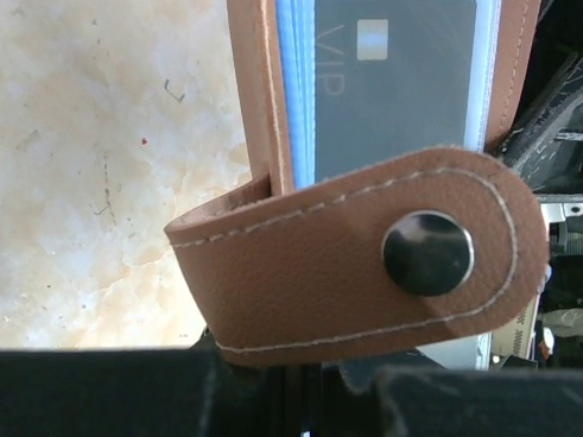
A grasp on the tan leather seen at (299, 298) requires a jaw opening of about 2.2 cm.
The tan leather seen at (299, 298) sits 6.3 cm from the camera.
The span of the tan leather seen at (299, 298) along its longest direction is 4.4 cm.
